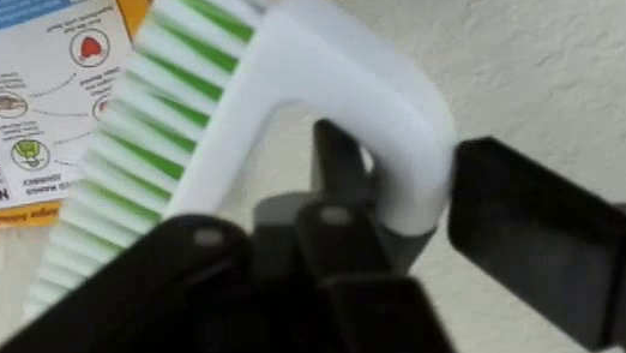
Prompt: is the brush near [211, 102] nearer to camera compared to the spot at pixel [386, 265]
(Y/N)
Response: N.

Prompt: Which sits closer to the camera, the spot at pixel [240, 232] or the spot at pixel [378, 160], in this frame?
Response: Comparing the spot at pixel [240, 232] and the spot at pixel [378, 160], the smaller distance from the camera belongs to the spot at pixel [240, 232].

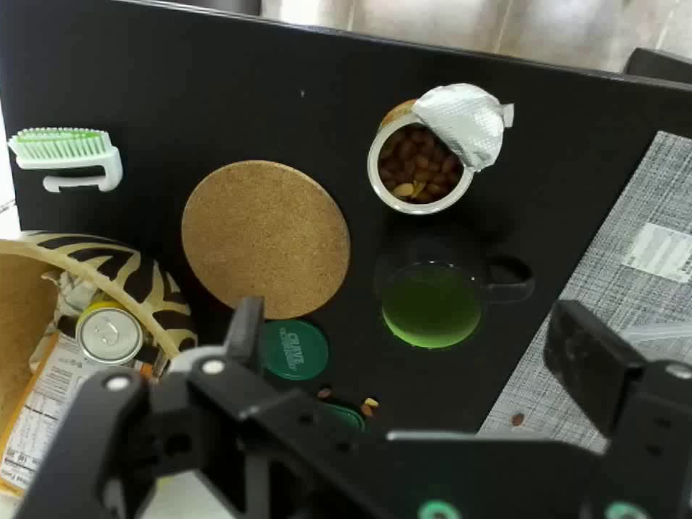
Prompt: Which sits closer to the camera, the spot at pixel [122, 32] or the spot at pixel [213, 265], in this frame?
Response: Comparing the spot at pixel [122, 32] and the spot at pixel [213, 265], the smaller distance from the camera belongs to the spot at pixel [122, 32].

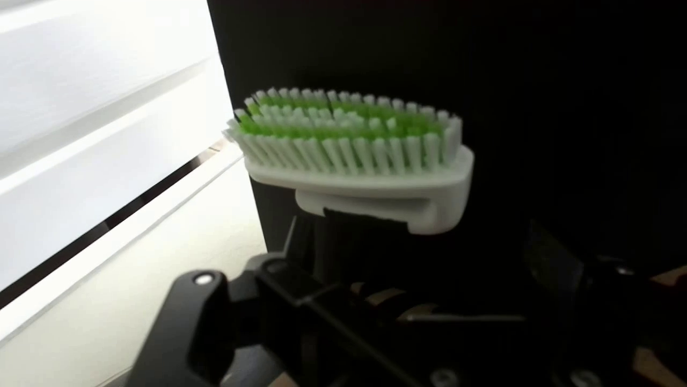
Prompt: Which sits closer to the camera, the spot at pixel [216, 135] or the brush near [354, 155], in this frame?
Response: Comparing the spot at pixel [216, 135] and the brush near [354, 155], the smaller distance from the camera belongs to the brush near [354, 155].

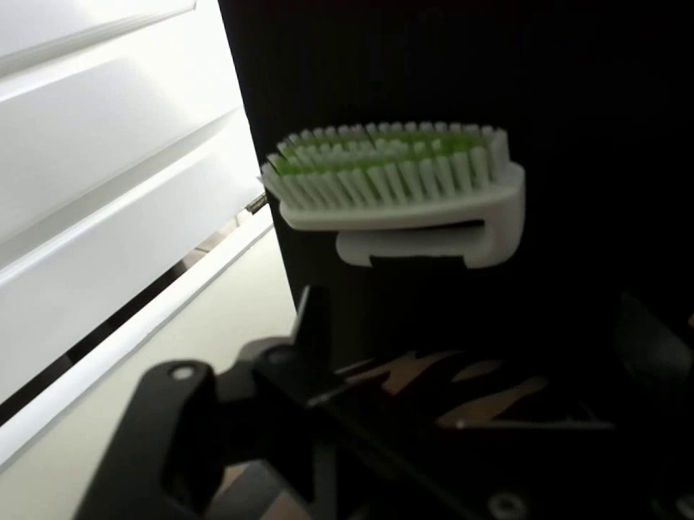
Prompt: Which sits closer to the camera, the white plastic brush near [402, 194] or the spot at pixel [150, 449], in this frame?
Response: Comparing the white plastic brush near [402, 194] and the spot at pixel [150, 449], the smaller distance from the camera belongs to the spot at pixel [150, 449].

